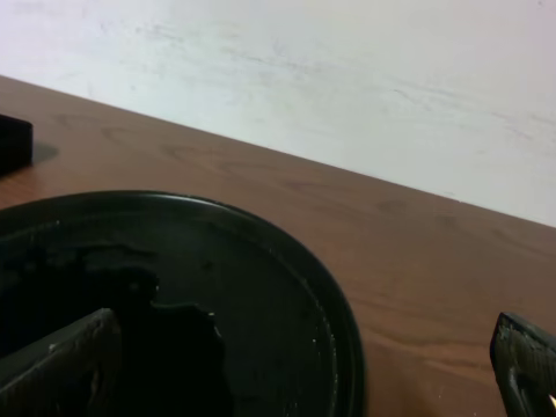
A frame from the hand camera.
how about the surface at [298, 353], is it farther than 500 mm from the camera nope
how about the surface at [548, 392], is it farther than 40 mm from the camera yep
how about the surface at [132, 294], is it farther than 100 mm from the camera yep
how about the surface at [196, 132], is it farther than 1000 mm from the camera nope
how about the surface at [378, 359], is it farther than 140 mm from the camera yep
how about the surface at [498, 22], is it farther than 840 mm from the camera nope
